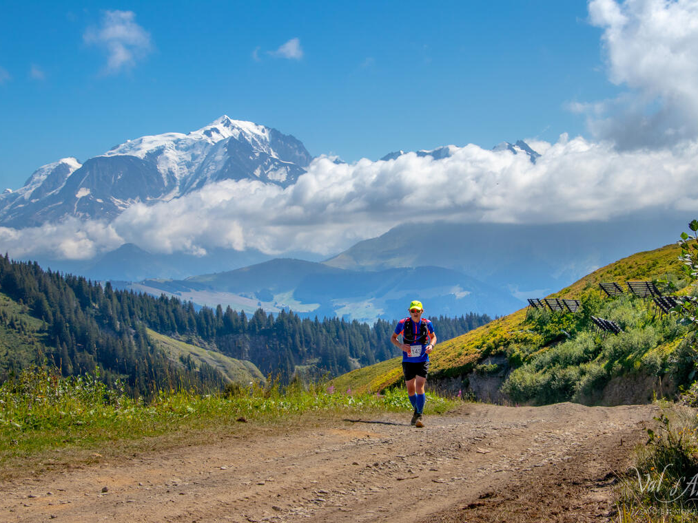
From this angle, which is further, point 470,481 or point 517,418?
point 517,418

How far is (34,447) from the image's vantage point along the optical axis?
9.64 metres

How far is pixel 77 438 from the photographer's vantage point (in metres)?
10.4

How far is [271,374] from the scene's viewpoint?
50.6ft

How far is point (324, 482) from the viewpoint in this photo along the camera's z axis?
823 centimetres

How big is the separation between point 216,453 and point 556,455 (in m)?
5.83

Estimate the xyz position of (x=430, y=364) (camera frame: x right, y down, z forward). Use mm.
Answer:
(6770, 8515, 46450)

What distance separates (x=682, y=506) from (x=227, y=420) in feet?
29.9

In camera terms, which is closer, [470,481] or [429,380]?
[470,481]

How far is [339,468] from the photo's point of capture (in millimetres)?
8890

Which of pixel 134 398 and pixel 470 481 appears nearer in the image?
pixel 470 481

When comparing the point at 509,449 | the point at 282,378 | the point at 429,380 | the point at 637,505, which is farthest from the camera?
the point at 429,380

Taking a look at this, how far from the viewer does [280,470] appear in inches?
348

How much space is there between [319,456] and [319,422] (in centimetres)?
344

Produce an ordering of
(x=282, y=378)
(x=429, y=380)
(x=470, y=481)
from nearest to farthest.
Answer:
1. (x=470, y=481)
2. (x=282, y=378)
3. (x=429, y=380)

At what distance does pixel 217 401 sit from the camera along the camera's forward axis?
46.6 ft

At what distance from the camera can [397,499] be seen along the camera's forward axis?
7.47 metres

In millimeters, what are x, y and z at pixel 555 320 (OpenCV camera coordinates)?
(13174, 3763, 35841)

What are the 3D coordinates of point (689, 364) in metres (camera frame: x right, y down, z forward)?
(9.81, 2.97, 16.19)

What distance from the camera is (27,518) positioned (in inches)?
265

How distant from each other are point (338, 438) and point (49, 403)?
6.38 metres

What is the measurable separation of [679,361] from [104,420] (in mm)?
15452

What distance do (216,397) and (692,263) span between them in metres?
11.7
